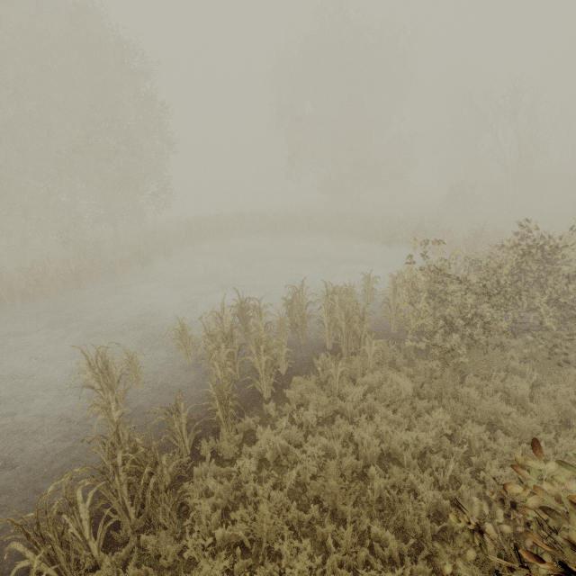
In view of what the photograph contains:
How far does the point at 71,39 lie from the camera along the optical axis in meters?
16.4

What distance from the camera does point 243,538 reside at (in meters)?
4.24

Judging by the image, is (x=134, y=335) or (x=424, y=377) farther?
(x=134, y=335)

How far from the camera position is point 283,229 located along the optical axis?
84.2ft

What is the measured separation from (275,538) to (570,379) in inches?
269

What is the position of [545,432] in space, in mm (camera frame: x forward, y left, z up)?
(5797, -5190, -2907)

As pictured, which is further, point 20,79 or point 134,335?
point 20,79

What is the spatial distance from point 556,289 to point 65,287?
20795mm

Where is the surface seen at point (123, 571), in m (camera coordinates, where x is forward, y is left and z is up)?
(4.16, 2.37, -4.09)

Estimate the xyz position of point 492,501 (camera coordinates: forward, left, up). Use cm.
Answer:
(468, -333, -347)

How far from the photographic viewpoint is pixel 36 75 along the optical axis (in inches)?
640

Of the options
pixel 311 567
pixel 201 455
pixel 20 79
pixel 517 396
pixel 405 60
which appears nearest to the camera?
pixel 311 567

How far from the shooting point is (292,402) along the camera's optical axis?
6.79 m

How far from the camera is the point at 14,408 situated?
750 cm

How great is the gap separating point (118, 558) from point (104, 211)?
25118mm

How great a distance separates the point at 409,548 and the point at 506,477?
2000 mm

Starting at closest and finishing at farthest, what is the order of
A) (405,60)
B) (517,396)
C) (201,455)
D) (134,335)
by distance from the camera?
1. (201,455)
2. (517,396)
3. (134,335)
4. (405,60)

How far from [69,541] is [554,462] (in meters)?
5.72

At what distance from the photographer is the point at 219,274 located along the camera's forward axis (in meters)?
16.6

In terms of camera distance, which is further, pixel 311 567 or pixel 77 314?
pixel 77 314

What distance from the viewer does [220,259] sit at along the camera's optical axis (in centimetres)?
1933

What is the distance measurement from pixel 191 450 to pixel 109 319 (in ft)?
27.2
